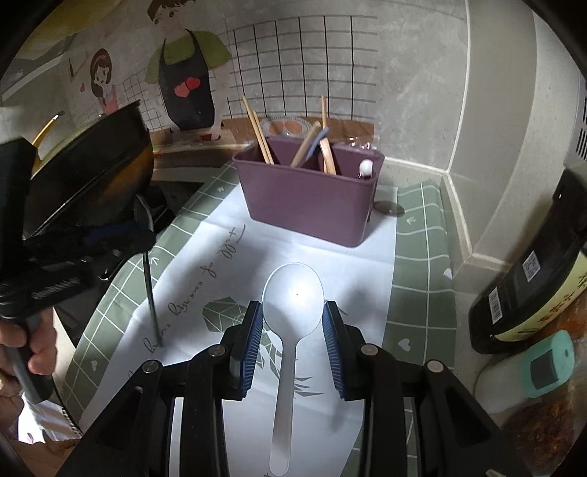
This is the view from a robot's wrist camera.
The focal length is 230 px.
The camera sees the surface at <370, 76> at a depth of twenty-six centimetres.
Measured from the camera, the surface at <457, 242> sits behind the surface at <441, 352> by five centimetres.
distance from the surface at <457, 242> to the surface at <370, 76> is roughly twenty-eight centimetres
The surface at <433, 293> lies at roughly twenty-three centimetres from the camera.
